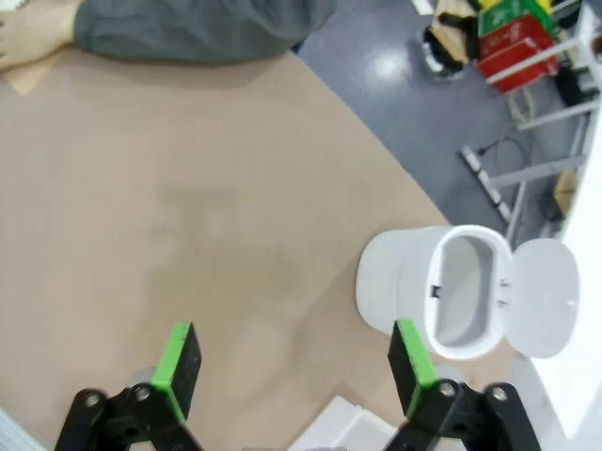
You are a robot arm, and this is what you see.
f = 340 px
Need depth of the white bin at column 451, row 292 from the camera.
0.409 metres
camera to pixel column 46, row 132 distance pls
0.301 metres
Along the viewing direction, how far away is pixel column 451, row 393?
0.084 metres
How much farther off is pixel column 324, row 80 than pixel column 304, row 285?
1.012 metres
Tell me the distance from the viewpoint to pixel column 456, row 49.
1.486 metres
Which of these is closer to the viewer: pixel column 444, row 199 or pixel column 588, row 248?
Pixel column 588, row 248
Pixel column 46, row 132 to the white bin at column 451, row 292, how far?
0.532 metres
